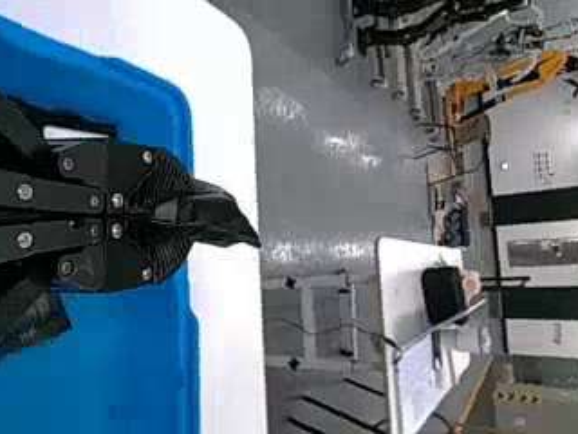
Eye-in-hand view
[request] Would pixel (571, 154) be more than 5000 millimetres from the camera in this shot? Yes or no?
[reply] Yes
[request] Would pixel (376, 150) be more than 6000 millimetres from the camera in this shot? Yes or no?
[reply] No
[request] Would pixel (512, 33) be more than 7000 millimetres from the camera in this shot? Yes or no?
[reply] No
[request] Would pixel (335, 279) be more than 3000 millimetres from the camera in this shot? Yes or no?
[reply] No
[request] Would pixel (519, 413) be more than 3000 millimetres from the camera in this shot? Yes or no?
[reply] Yes
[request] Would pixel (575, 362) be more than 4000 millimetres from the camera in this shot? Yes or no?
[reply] Yes
